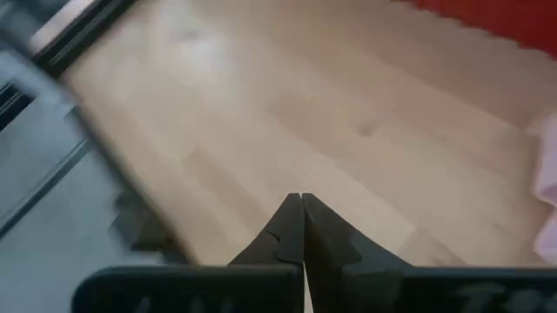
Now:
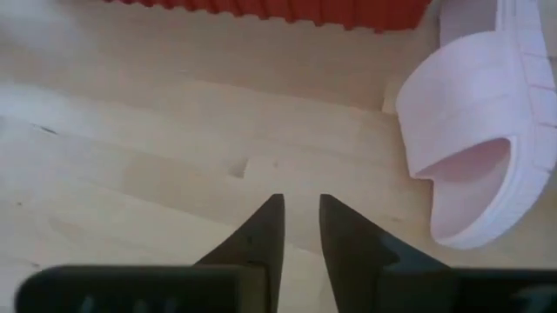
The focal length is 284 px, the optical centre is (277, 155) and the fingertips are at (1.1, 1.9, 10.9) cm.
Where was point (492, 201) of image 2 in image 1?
out of view
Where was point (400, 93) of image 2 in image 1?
[549, 119]
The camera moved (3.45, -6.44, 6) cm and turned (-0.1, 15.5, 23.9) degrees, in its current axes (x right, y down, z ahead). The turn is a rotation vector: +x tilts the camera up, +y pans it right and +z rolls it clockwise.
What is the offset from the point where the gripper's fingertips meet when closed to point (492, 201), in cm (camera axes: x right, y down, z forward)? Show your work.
Match in image 1: out of view, so can't triangulate
Estimated depth ~ 16.9 cm
Right of the camera ~ 13.0 cm
Down from the camera ~ 2.8 cm
Offset = (right, down, depth) - fingertips = (13.0, 2.8, 16.9) - (1.1, 1.9, 10.9) = (11.9, 0.9, 6.0) cm
Between the fingers? no
